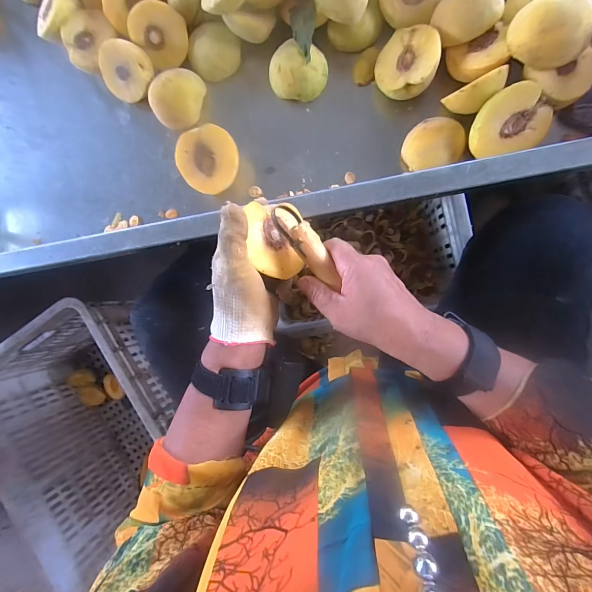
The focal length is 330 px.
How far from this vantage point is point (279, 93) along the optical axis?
38.8cm

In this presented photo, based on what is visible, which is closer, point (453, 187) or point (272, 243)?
point (272, 243)

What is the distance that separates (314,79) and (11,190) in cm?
43.8

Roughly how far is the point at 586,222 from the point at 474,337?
0.653 feet

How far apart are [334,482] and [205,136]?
0.354 meters

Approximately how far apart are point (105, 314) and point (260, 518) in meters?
0.576

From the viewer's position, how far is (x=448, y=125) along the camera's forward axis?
0.340 metres

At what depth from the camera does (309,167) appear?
15.56 inches

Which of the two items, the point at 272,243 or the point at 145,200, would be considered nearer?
the point at 272,243

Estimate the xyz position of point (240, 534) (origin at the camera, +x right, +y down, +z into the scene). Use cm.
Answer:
(-3.3, 14.1, 19.2)

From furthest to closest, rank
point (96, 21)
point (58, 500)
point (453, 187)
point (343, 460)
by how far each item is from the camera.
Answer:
point (58, 500)
point (96, 21)
point (453, 187)
point (343, 460)

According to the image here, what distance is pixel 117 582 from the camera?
0.222m

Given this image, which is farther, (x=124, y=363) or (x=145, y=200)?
(x=124, y=363)

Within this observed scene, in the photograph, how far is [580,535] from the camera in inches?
6.58

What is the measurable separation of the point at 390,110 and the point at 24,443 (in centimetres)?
91.8

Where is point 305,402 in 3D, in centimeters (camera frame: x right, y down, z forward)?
(1.0, 11.0, 33.7)

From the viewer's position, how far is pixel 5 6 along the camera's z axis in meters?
0.462

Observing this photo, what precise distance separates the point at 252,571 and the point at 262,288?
191 mm

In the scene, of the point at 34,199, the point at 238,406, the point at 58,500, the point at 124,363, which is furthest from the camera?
the point at 58,500

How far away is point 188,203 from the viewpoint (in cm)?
41.7

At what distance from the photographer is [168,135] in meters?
0.418

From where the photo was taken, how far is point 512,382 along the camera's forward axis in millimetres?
239

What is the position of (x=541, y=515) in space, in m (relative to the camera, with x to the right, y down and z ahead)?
(0.131, 0.117, 0.173)
